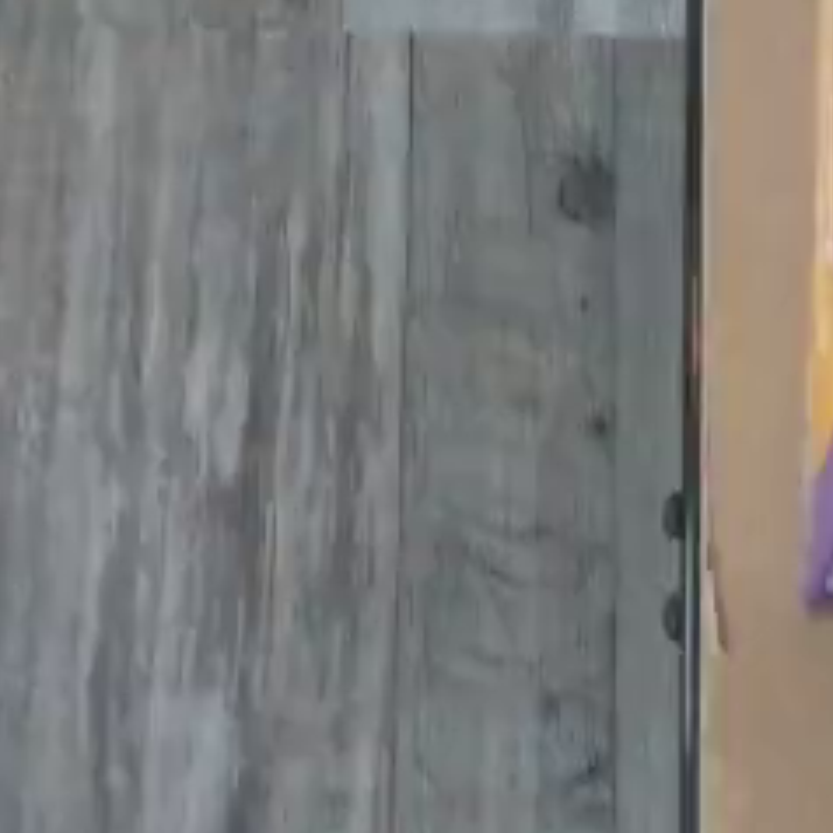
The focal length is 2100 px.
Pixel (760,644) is 0.0 centimeters above the shelf.
